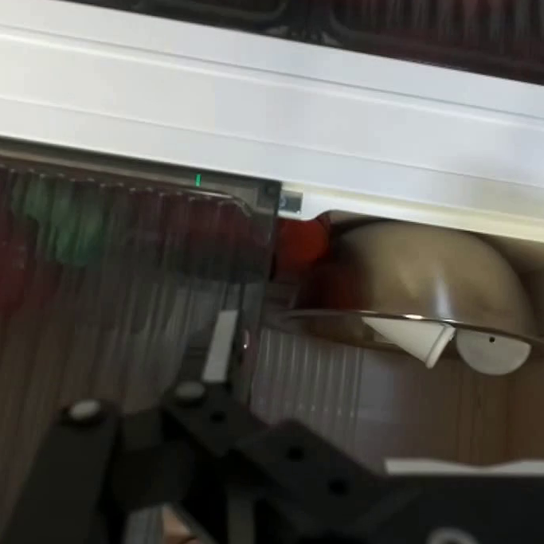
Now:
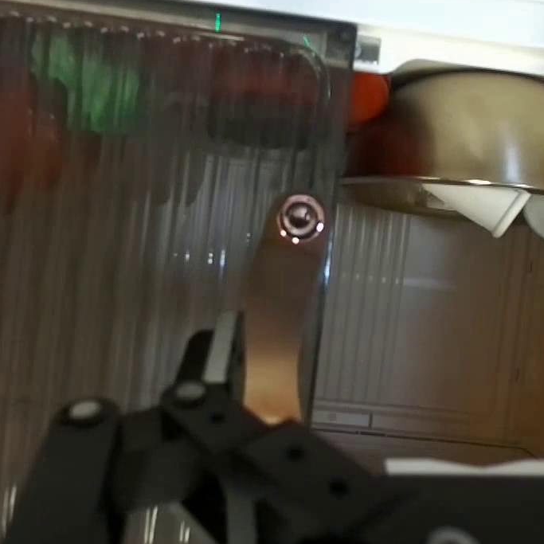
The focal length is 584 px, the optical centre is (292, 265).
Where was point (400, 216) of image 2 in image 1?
[353, 350]
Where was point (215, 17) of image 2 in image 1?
[166, 173]
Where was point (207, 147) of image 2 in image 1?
[154, 278]
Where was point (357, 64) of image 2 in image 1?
[281, 212]
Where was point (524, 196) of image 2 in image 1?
[449, 329]
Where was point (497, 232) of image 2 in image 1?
[429, 363]
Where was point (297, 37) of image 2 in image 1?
[233, 190]
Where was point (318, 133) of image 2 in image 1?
[249, 267]
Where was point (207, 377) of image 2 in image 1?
on the gripper
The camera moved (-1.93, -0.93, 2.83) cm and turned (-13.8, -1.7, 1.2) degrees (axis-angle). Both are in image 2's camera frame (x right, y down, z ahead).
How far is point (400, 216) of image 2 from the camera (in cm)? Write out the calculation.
In image 1: (353, 350)
Lens distortion: small
Without the rotation = (353, 350) rotated by (13.8, 1.7, -1.2) degrees = (371, 207)
Disparity in x = 371 - 400 = -29 px
Pixels from centre = 371 - 292 = 79 px
Depth = (focal length * move right - pixels from centre * move ahead) / disparity = (584 * (-1.93) - 79 * 2.83) / (-29) = (-1127.12 - 223.57) / (-29) = -1350.69 / (-29) = 46.6 cm
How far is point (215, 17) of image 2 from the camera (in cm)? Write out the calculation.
In image 1: (166, 173)
Lens distortion: small
Without the rotation = (166, 173) rotated by (13.8, 1.7, -1.2) degrees = (172, 24)
Disparity in x = 172 - 215 = -43 px
Pixels from centre = 172 - 292 = -120 px
Depth = (focal length * move right - pixels from centre * move ahead) / disparity = (584 * (-1.93) - (-120) * 2.83) / (-43) = (-1127.12 - (-339.6)) / (-43) = -787.52 / (-43) = 18.3 cm
